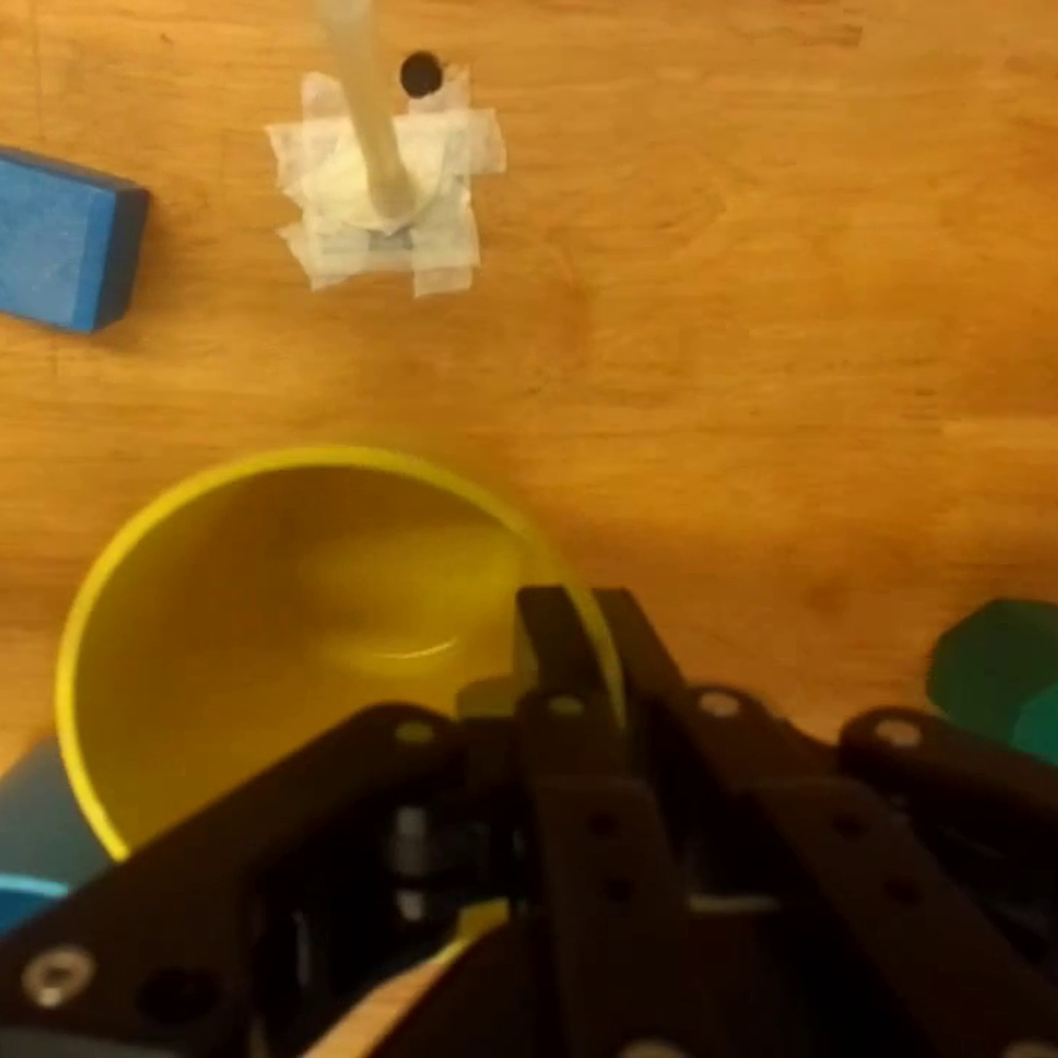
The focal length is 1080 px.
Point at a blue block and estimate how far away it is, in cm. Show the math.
Position in the image: (37, 229)
Edges: (13, 314), (51, 160)
Span in pixels = √((51 − 13)² + (314 − 160)²) = 159 px
True span ≈ 3.0 cm
Distance = focal length × true span ÷ span in pixels = 1080 × 3.0 ÷ 159 = 20.4 cm
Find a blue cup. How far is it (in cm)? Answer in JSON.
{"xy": [16, 850], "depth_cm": 20.8}
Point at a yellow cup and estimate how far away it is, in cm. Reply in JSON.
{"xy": [297, 597], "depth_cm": 23.6}
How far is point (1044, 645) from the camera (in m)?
0.23
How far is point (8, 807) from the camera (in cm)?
22.9
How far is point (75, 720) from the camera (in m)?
0.17
